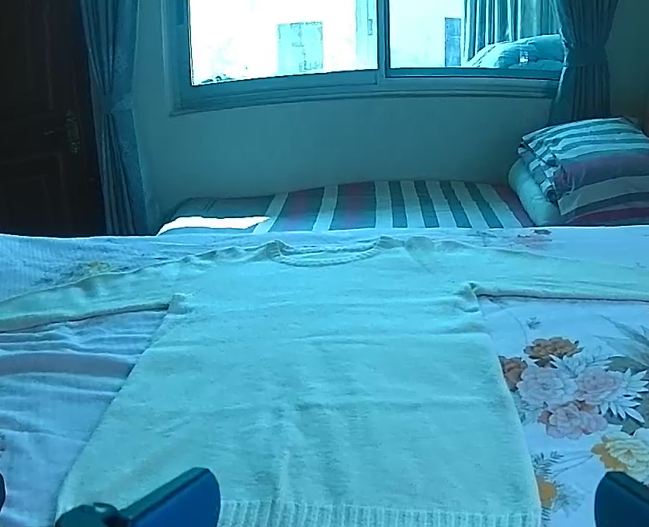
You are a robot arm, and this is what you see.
Query: Can you tell how far the cream knitted sweater at (332, 387) is from the camera?
[a] 1.7 feet [b] 0.8 feet [c] 3.5 feet
Result: a
Query: Can you tell how far the spot at pixel (267, 228) is from the camera?
[a] 3.5 feet [b] 6.4 feet
Result: b
Query: Can you tell how far the spot at pixel (91, 406) is from the camera?
[a] 1.7 feet [b] 3.5 feet
Result: a
Query: Can you tell how far the spot at pixel (373, 116) is from the camera?
[a] 14.8 feet [b] 7.6 feet [c] 29.0 feet
Result: b
